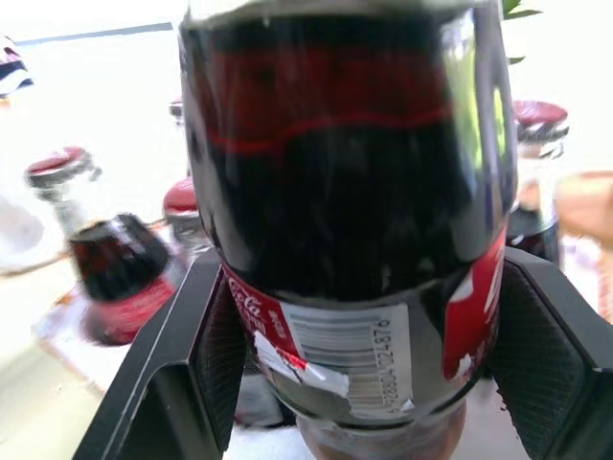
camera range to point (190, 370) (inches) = 2
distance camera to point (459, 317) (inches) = 2
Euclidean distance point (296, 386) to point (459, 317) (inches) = 1
